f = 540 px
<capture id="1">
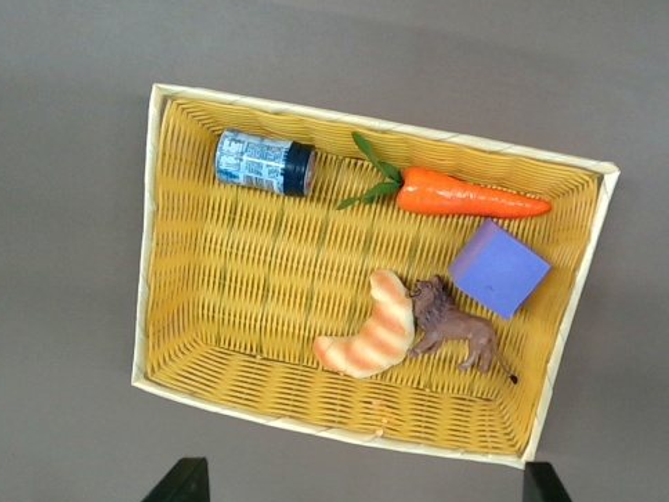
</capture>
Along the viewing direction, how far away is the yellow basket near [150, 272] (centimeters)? 47.7
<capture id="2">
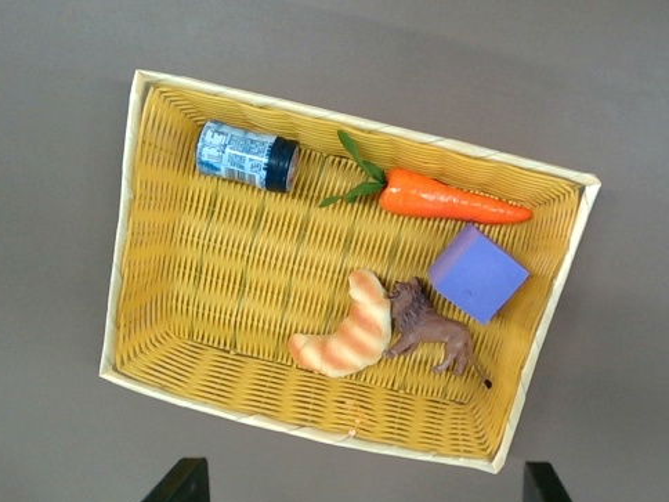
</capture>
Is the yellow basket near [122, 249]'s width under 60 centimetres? Yes
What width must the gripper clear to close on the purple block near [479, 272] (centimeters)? 7.3
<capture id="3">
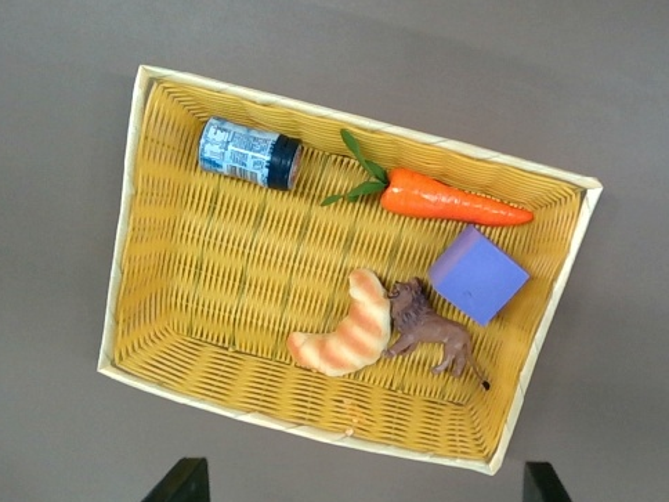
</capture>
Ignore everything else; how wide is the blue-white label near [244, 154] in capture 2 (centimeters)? 4.3
